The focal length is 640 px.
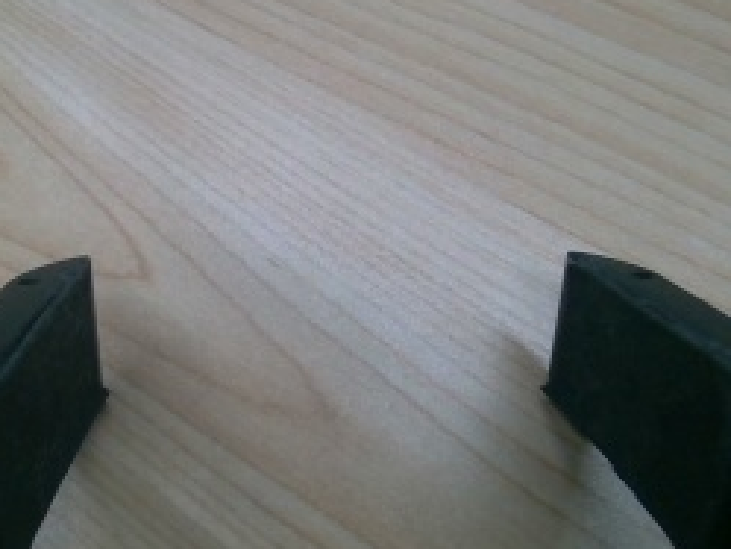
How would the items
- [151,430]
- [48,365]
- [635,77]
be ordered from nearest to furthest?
[48,365], [151,430], [635,77]

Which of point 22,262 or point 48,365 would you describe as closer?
point 48,365

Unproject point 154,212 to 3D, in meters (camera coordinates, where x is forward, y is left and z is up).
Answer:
(0.115, 0.040, 0.012)

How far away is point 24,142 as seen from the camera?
118 millimetres

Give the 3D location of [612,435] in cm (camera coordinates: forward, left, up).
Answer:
(8.5, -3.0, -2.0)

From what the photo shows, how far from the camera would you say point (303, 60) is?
13.7 cm

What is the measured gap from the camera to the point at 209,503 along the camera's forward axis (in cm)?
9.4

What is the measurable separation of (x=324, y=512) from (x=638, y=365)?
0.048m

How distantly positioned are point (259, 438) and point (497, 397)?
0.039m

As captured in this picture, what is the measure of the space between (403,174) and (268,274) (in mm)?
34

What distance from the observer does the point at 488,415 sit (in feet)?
0.350

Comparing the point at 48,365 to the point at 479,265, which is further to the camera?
the point at 479,265

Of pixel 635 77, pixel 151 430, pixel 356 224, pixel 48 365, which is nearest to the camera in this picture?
pixel 48 365

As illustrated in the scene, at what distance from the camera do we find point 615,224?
12.7cm

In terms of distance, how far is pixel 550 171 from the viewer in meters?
0.131

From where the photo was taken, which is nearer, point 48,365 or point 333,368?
point 48,365

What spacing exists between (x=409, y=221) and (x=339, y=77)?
0.038 meters

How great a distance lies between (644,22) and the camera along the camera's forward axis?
0.506 ft

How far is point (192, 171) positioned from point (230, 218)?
0.044ft

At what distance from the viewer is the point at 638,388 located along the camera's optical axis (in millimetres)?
80

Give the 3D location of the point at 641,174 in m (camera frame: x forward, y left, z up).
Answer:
(0.133, -0.053, 0.020)

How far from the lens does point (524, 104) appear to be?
0.453 ft

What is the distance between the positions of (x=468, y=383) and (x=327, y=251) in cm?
3.3
